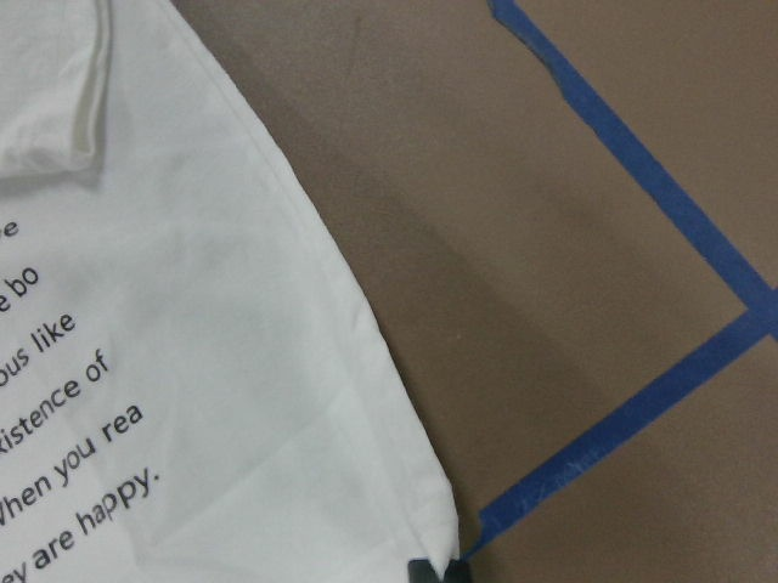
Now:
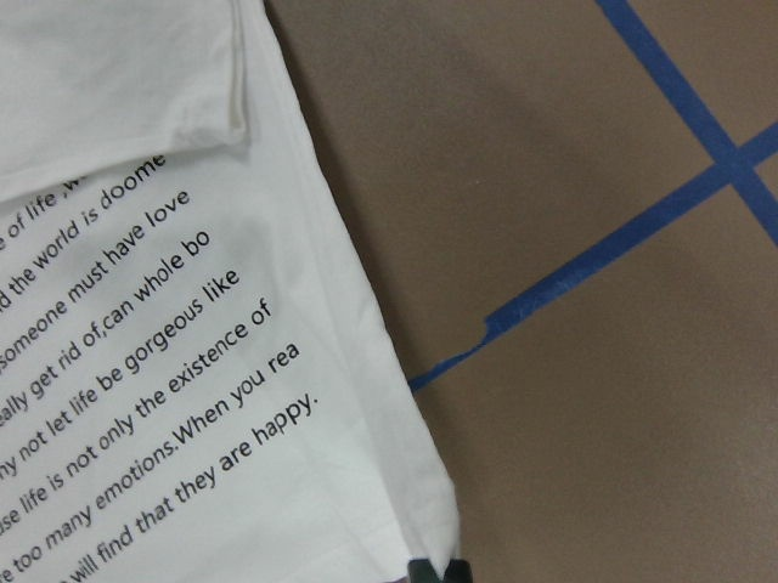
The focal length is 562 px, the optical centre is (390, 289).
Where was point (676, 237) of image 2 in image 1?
[710, 402]
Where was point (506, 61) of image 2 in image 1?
[485, 190]
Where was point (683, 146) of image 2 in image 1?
[707, 289]
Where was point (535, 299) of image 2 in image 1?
[541, 485]
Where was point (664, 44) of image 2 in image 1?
[672, 168]
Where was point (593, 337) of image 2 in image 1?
[619, 533]
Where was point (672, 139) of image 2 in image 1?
[693, 281]
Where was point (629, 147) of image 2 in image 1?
[641, 292]
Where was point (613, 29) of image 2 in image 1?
[609, 152]
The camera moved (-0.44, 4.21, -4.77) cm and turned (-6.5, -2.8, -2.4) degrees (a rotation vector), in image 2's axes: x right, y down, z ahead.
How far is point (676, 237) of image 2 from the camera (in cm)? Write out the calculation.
Match in image 1: (710, 402)
Lens distortion: small
With the camera's turn undone = (710, 402) rotated by (6.5, 2.8, 2.4) degrees = (737, 353)
Shift in y = 353 - 237 = 116 px
Pixels from centre = 353 - 289 = 64 px
Depth = (focal length * move down - pixels from centre * move ahead) / shift = (562 * 4.21 - 64 * (-4.77)) / 116 = (2366.02 - (-305.28)) / 116 = 2671.3 / 116 = 23.0 cm
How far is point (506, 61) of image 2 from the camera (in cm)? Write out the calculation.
Match in image 1: (485, 190)
Lens distortion: small
With the camera's turn undone = (485, 190) rotated by (6.5, 2.8, 2.4) degrees = (522, 126)
Shift in y = 126 - 61 = 65 px
Pixels from centre = 126 - 289 = -163 px
Depth = (focal length * move down - pixels from centre * move ahead) / shift = (562 * 4.21 - (-163) * (-4.77)) / 65 = (2366.02 - 777.51) / 65 = 1588.51 / 65 = 24.4 cm
